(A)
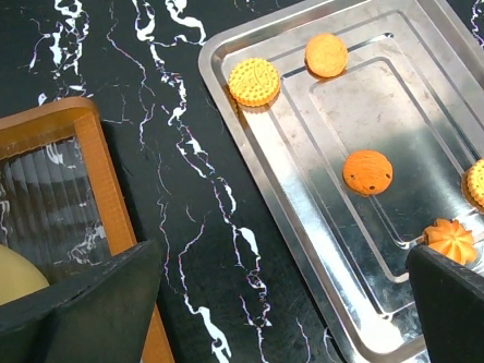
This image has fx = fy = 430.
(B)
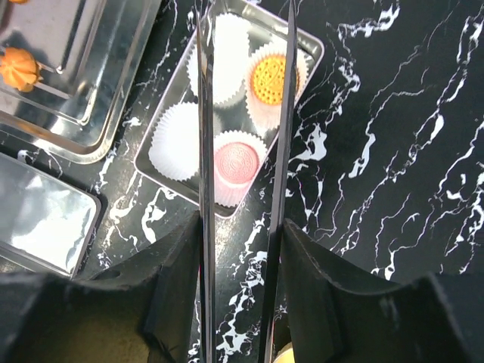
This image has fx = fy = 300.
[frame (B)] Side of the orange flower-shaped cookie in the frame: left.
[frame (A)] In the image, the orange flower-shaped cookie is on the right.
